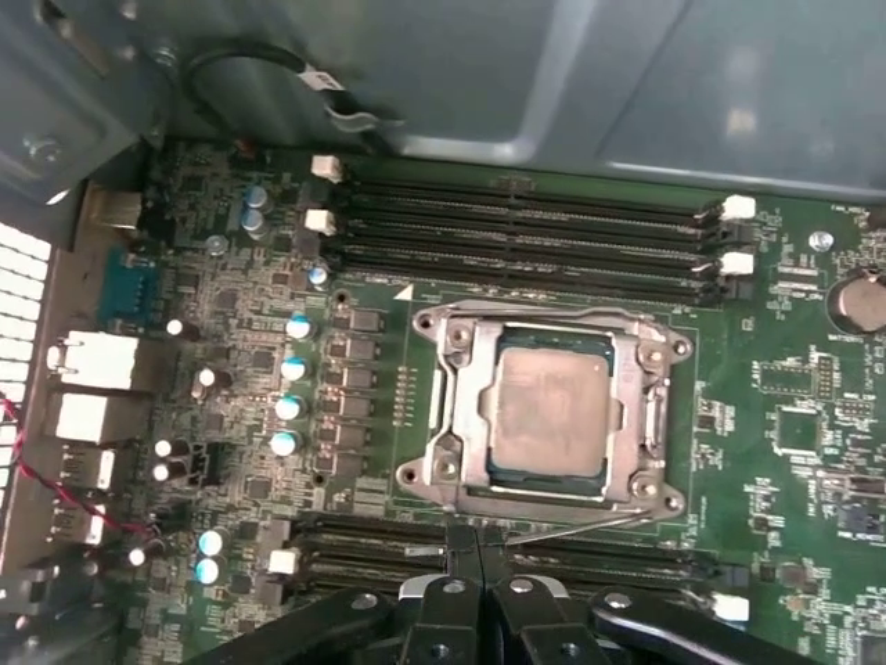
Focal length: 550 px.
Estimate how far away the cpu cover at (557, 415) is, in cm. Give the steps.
Real size ≈ 8.3 cm
Endpoints: (431, 408), (666, 421)
Apparent size = √((666 - 431)² + (421 - 408)²) = 235 px
Distance from the camera = focal length · real size / apparent size = 550 · 8.3 / 235 = 19.4 cm
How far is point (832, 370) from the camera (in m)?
0.20
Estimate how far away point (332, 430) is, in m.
0.20
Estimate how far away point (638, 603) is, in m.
0.11
